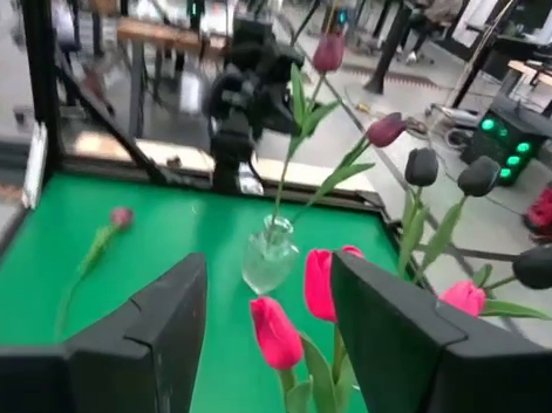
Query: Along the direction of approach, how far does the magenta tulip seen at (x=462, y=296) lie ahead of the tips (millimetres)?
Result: Approximately 118 mm
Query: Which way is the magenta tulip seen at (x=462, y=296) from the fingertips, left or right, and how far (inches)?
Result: Right: 5.7 in
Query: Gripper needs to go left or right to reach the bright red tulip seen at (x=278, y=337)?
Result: Right
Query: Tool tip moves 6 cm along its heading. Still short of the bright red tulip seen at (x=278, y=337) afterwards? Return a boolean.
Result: True
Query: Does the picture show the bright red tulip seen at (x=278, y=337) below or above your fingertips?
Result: Below
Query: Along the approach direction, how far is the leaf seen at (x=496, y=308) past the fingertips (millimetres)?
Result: Approximately 211 mm
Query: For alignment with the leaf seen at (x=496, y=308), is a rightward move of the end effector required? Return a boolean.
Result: True
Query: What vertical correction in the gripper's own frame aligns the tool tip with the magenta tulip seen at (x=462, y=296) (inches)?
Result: Down: 3.5 in
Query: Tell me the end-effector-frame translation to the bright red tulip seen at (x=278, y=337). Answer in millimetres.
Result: Right: 19 mm, then down: 93 mm, then forward: 85 mm
